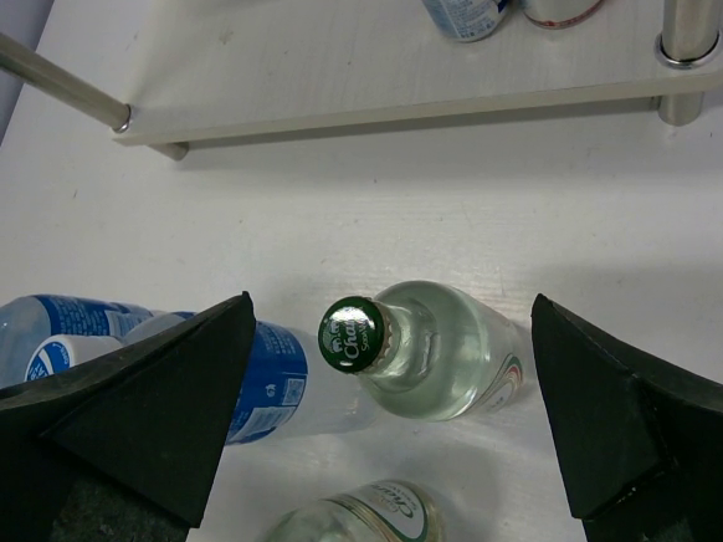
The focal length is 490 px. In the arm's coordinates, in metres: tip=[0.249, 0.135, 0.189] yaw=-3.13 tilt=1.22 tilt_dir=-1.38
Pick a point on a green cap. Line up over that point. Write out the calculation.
Green cap: at (354, 335)
Spot straight below the gripper: (466, 335)
Error right in the picture ≈ -0.022 m
Error up in the picture ≈ -0.005 m
Picture right, in the arm's axes = (cos(yaw), sin(yaw)) = (cos(-3.13), sin(-3.13)) = (-1.000, -0.012)
Picture up, in the arm's axes = (-sin(yaw), cos(yaw)) = (0.012, -1.000)
Move = error right × picture right + error up × picture up = -0.022 × (-1.000, -0.012) + (-0.005) × (0.012, -1.000) = (0.022, 0.005) m
New position = tip + move = (0.249, 0.135) + (0.022, 0.005) = (0.271, 0.140) m
Length of the move = √(0.022² + 0.005²) = 0.023 m
Lined up before moving (within 0.02 m)? 0.023 ≥ 0.02, so no
